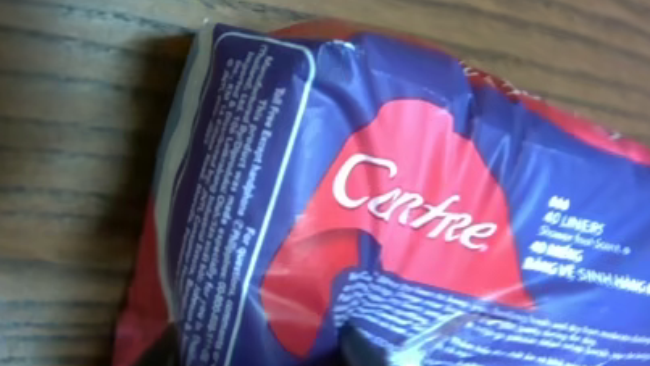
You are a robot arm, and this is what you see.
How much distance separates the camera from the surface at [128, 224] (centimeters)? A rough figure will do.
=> 11cm
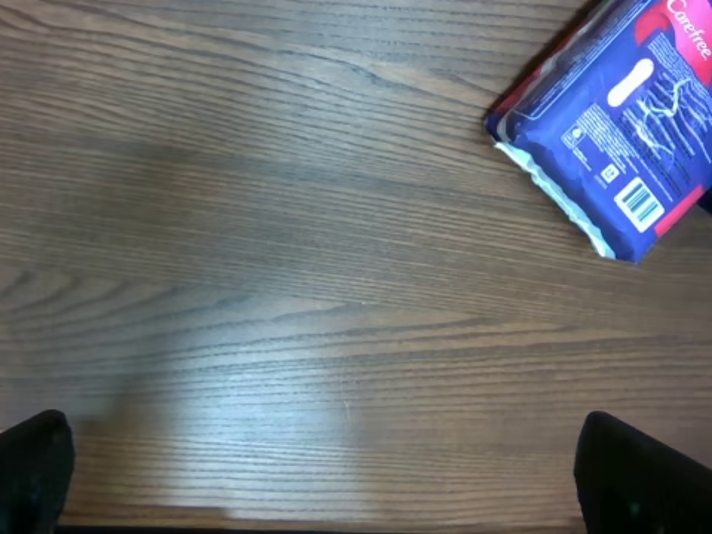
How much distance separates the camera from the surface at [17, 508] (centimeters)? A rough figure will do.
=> 8cm
